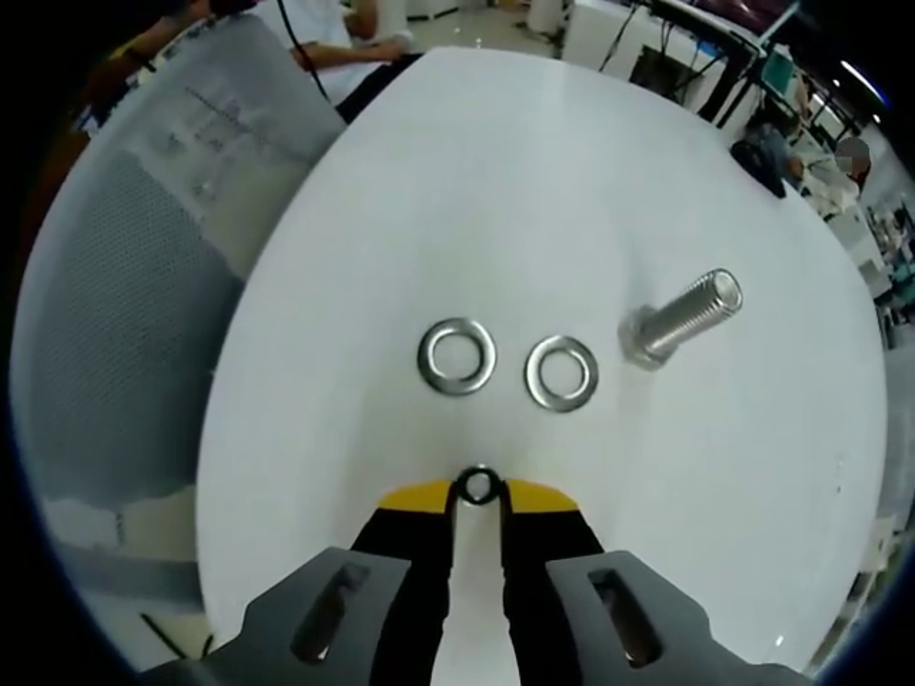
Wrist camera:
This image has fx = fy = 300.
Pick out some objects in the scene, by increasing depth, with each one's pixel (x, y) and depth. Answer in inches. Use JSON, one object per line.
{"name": "silver metal bolt", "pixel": [649, 336], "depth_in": 4.8}
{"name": "silver metal washer", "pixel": [539, 393], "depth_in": 5.2}
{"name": "silver metal washer", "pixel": [475, 330], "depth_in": 5.5}

